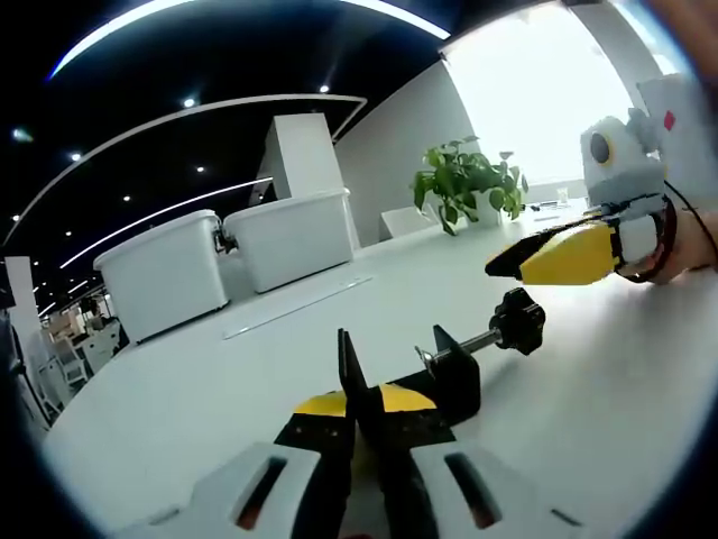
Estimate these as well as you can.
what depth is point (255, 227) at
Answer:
Around 0.600m.
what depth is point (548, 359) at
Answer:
Around 0.107m.
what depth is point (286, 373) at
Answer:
Around 0.188m.
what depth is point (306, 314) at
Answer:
Around 0.343m.
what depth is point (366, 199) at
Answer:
Around 4.055m.
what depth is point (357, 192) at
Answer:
Around 4.219m.
